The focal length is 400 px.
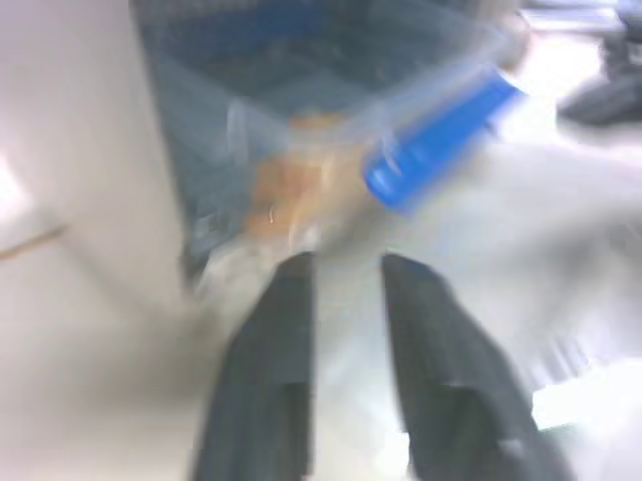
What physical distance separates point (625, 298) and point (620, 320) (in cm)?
1.9

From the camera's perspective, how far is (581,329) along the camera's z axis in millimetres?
189

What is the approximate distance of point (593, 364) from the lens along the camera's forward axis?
173 mm

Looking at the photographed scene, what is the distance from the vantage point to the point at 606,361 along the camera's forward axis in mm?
174

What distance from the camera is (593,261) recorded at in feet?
0.743

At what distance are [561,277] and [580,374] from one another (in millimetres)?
63

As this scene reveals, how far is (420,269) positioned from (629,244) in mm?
226

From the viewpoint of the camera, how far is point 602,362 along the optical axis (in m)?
0.174

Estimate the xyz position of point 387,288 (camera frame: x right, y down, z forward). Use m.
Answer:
(0.014, 0.010, 0.084)

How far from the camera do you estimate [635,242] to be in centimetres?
23.9

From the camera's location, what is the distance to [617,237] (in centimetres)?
24.1

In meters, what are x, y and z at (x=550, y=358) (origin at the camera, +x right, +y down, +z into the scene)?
(0.103, 0.052, 0.176)

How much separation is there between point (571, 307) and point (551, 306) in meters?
0.010

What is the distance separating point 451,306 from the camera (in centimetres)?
7.4

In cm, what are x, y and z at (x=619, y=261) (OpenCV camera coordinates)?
(17.3, 1.1, 22.7)

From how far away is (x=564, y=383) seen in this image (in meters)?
0.166
